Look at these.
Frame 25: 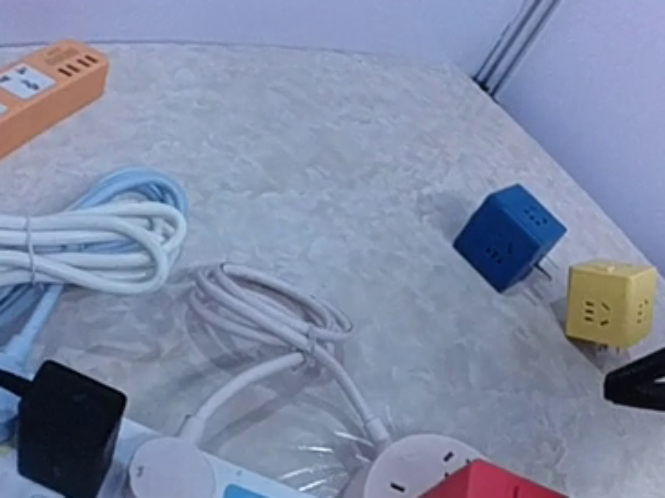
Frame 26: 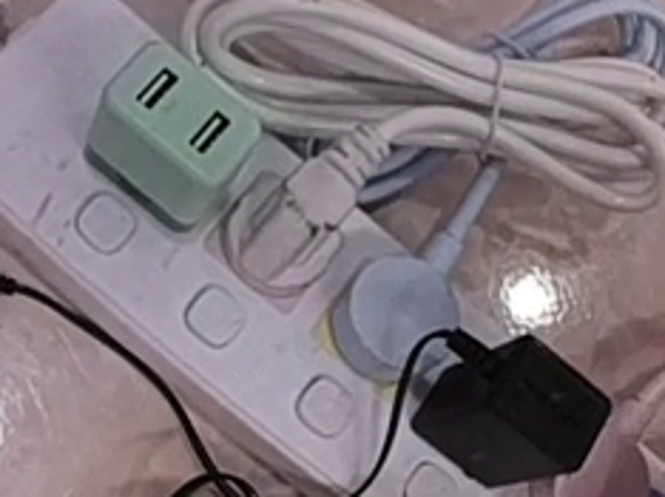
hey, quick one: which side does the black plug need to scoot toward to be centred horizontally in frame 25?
right
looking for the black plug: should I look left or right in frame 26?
right
